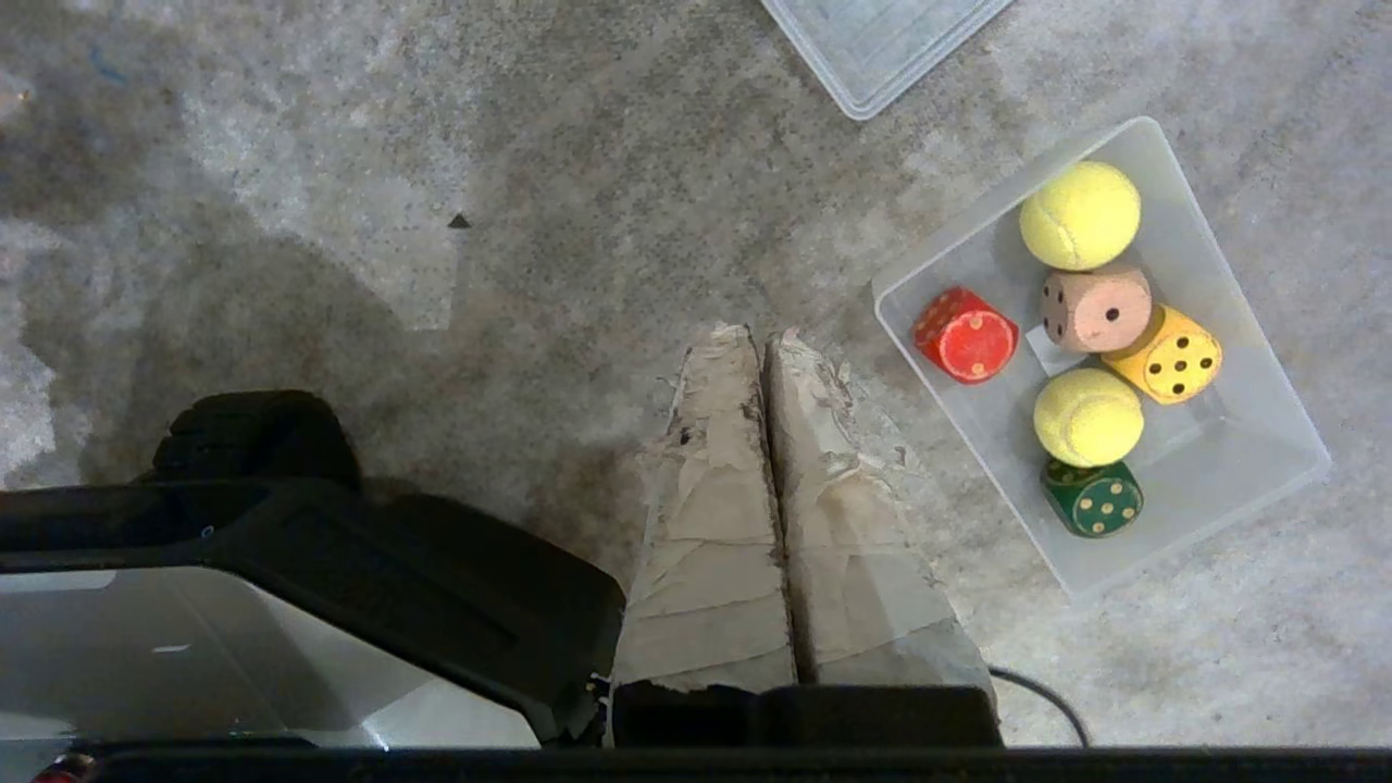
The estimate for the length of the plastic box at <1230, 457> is 266 millimetres.
